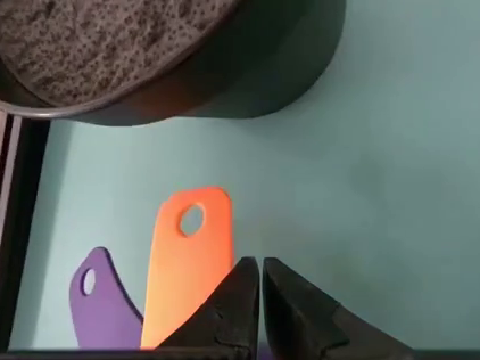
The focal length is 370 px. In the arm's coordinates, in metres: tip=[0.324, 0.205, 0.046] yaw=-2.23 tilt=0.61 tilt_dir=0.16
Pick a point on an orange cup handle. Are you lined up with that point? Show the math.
Orange cup handle: pixel (189, 268)
Where the gripper would land if it went straight down: (302, 261)
Offset right in the picture ≈ -0.023 m
Offset up in the picture ≈ 0.001 m
Picture right, in the arm's axes = (cos(yaw), sin(yaw)) = (cos(-2.23), sin(-2.23)) = (-0.612, -0.790)
Picture up, in the arm's axes = (-sin(yaw), cos(yaw)) = (0.790, -0.612)
Move = offset right * picture right + offset up * picture up = -0.023 * (-0.612, -0.790) + 0.001 * (0.790, -0.612) = (0.015, 0.018) m
Goal = tip + move = (0.324, 0.205) + (0.015, 0.018) = (0.339, 0.223) m
Length of the move = sqrt(0.015^2 + 0.018^2) = 0.023 m
Lined up (within 0.02 m)? 0.023 >= 0.02, so no
